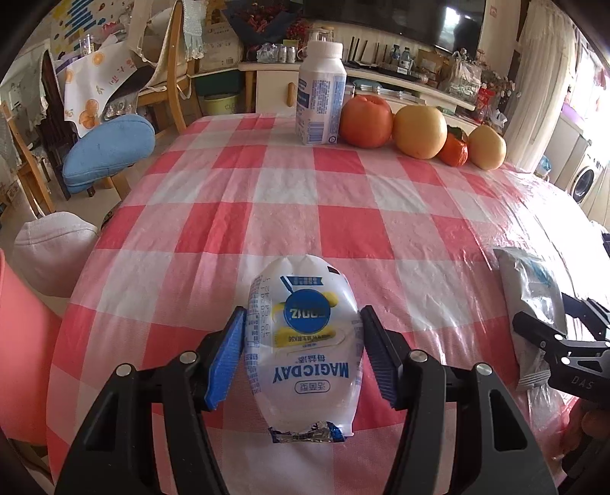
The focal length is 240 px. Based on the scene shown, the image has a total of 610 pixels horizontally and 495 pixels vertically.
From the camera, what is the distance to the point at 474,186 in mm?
260

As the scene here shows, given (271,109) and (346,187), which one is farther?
(271,109)

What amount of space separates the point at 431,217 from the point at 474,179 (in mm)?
168

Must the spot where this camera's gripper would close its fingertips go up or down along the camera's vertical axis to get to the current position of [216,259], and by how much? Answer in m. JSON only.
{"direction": "up", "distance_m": 0.029}

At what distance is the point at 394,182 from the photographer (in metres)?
0.234

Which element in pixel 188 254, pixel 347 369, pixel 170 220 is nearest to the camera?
pixel 347 369

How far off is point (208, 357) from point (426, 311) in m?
0.135

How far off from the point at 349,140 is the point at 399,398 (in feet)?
0.934

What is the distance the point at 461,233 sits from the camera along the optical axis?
194 millimetres

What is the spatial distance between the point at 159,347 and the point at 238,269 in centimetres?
7.4

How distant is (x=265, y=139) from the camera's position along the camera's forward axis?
10.86 inches

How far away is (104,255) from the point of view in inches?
5.77

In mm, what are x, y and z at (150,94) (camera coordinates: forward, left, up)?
(774, 777, 785)

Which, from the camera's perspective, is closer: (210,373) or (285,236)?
(210,373)

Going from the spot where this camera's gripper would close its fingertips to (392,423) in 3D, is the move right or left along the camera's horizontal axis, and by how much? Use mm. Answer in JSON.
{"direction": "right", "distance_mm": 47}

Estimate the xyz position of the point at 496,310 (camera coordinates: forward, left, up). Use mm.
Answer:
(141, -157, -49)

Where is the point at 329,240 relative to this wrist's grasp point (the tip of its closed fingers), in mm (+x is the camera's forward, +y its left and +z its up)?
(43, -17, 43)

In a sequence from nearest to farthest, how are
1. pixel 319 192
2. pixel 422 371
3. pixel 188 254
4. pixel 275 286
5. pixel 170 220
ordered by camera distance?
pixel 422 371
pixel 275 286
pixel 188 254
pixel 170 220
pixel 319 192

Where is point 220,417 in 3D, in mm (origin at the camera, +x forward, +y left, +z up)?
(92, 44, -86)

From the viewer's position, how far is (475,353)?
0.120 meters

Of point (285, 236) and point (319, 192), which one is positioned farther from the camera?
point (319, 192)

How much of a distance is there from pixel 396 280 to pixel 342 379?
0.090 m

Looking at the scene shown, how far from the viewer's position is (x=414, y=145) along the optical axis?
0.854 ft

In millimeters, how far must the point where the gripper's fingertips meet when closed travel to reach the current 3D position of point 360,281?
45

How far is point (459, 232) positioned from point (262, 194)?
0.628 feet

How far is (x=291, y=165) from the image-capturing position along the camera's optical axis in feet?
0.775

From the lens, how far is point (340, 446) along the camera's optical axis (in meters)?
0.088
